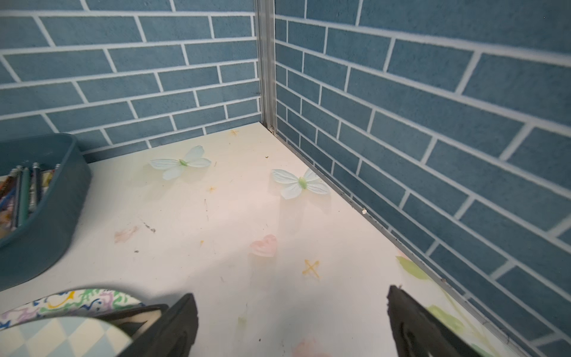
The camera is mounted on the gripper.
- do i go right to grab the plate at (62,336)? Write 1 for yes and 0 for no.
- 0
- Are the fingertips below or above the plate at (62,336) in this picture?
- In the picture, the fingertips are above the plate at (62,336).
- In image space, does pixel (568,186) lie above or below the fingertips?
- In the picture, pixel (568,186) is above the fingertips.
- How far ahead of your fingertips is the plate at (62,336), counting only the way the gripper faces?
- Estimated 3.7 centimetres.
